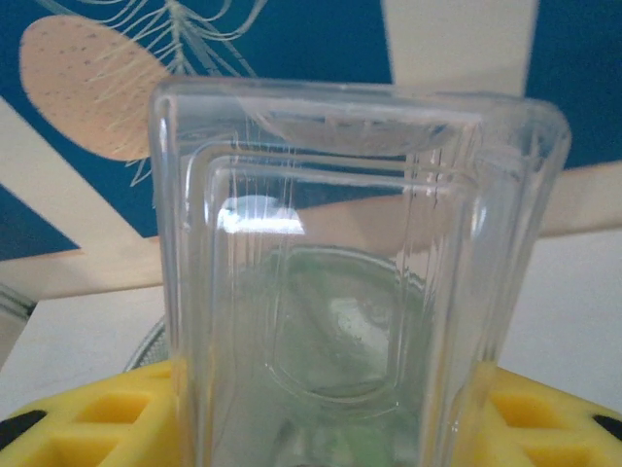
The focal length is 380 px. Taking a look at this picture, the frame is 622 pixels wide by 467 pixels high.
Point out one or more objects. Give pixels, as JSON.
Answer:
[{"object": "clear bottle", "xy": [360, 272]}]

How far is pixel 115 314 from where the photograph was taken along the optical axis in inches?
27.57

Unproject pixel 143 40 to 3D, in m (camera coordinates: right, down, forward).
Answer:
(-0.158, -0.184, 0.361)

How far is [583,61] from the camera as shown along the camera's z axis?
0.356 m

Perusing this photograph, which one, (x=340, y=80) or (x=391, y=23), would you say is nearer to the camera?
(x=391, y=23)

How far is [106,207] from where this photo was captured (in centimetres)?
55.5

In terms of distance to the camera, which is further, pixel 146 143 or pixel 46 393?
pixel 46 393

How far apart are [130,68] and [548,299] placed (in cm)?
56.7

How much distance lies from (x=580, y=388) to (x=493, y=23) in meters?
0.399

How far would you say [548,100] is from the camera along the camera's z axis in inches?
15.31

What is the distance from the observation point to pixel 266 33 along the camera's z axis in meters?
0.350

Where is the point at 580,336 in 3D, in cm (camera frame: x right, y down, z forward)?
(33.0, 12.5, 45.9)

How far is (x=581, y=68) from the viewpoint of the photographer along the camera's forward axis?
36.1 centimetres

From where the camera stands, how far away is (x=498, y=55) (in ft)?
1.167

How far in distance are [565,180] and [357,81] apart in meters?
0.298

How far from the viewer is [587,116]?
1.311 ft

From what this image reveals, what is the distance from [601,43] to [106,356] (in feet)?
2.567
